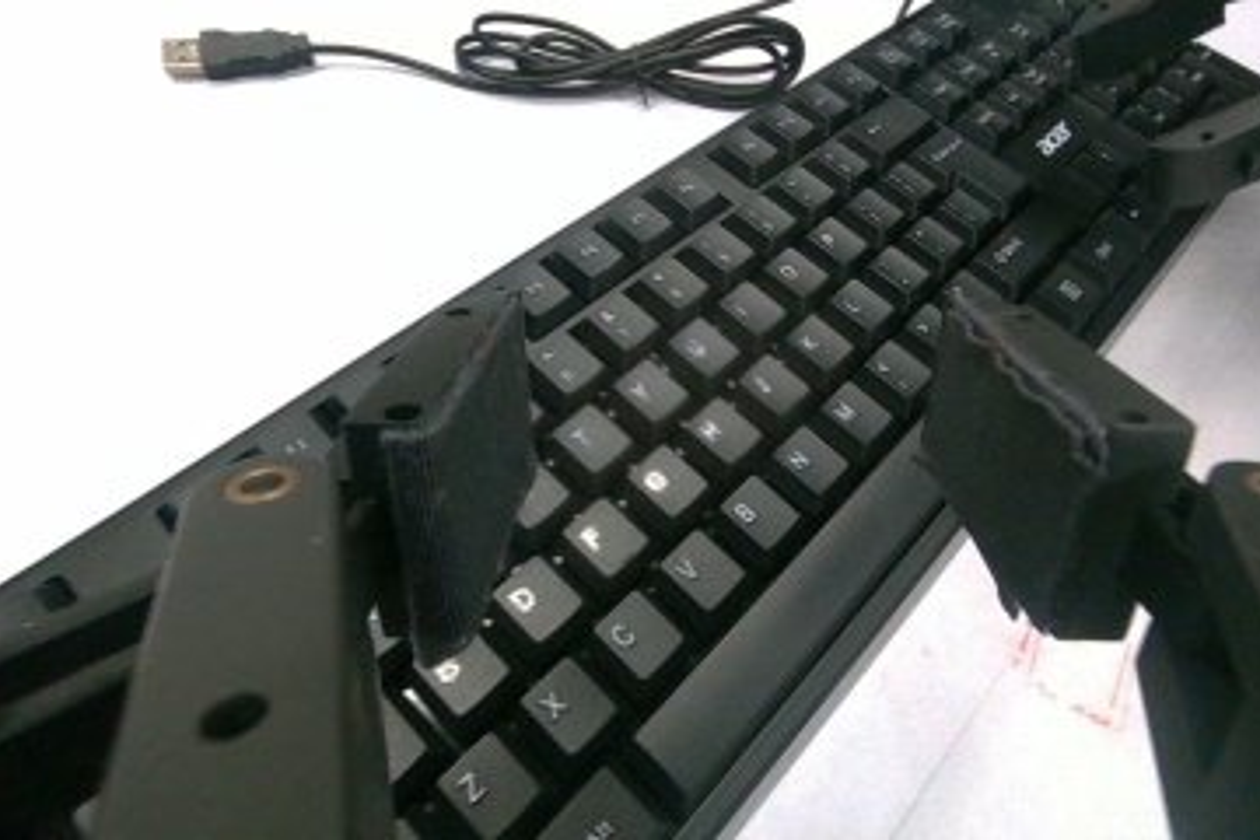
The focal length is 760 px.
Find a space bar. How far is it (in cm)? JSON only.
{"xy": [698, 733], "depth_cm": 14.3}
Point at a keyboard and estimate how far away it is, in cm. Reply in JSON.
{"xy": [736, 526], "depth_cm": 16.5}
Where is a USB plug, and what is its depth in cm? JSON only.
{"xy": [218, 57], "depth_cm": 24.9}
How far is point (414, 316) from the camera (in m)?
0.21
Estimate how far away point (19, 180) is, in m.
0.22
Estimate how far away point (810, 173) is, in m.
0.23
